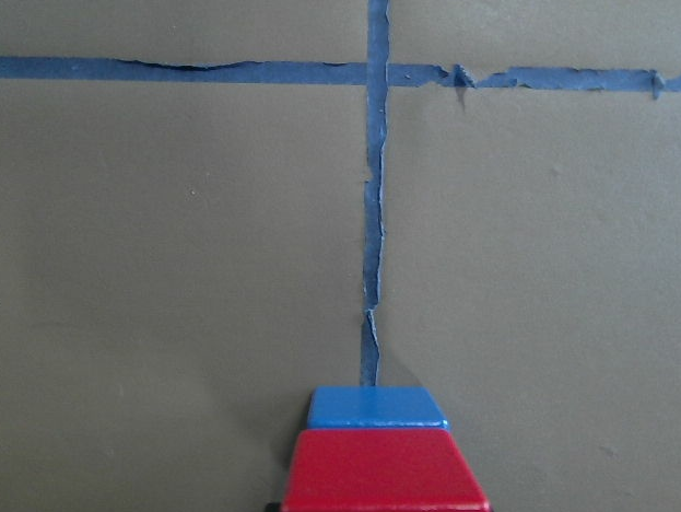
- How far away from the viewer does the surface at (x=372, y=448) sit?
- 6.3in
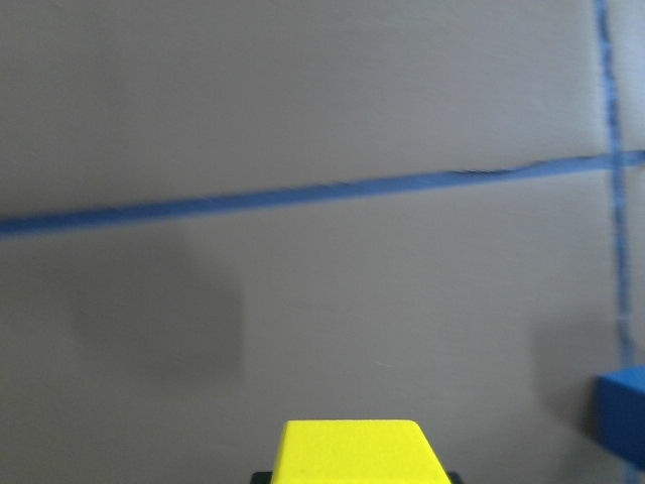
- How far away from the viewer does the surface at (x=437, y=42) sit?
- 11.5in
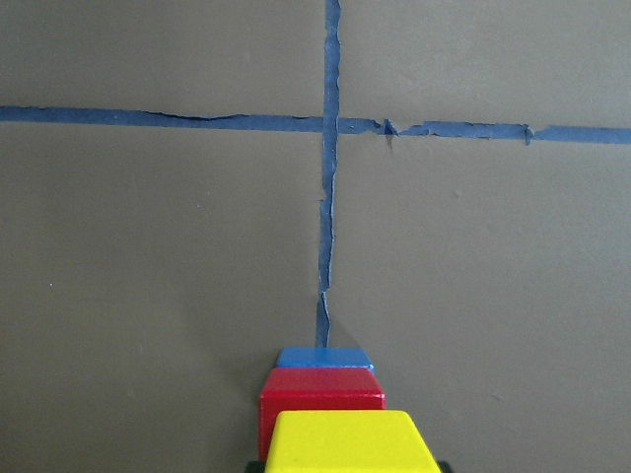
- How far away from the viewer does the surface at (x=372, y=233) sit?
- 11.2in
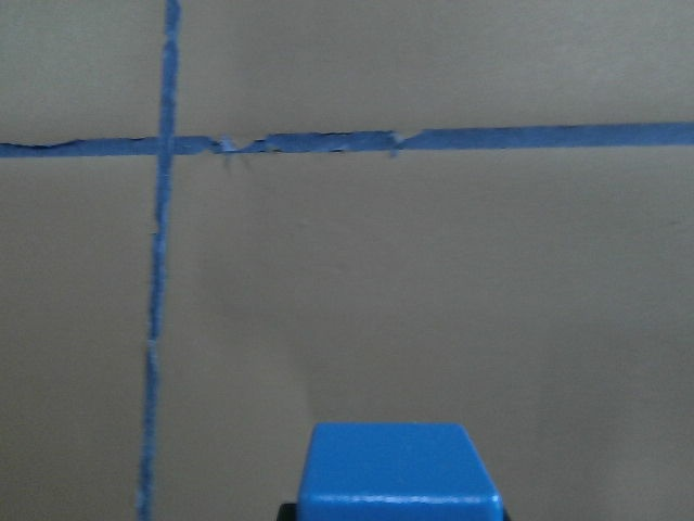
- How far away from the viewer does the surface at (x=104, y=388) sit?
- 10.8in
